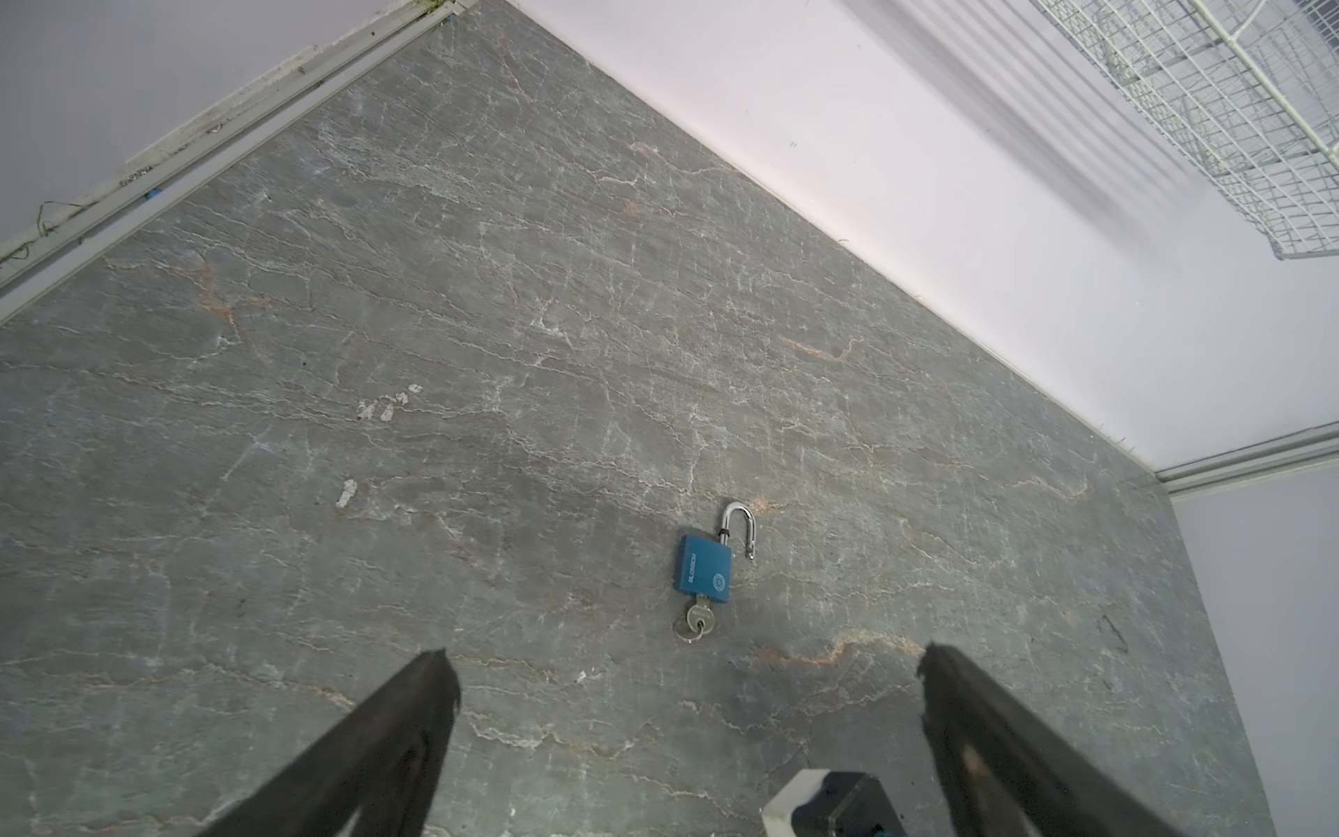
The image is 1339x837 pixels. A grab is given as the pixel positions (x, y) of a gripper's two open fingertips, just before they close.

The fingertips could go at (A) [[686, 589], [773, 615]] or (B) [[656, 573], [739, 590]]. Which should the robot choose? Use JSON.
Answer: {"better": "B", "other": "finger_hits_object"}

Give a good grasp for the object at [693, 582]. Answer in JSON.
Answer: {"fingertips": [[659, 575], [734, 596]]}

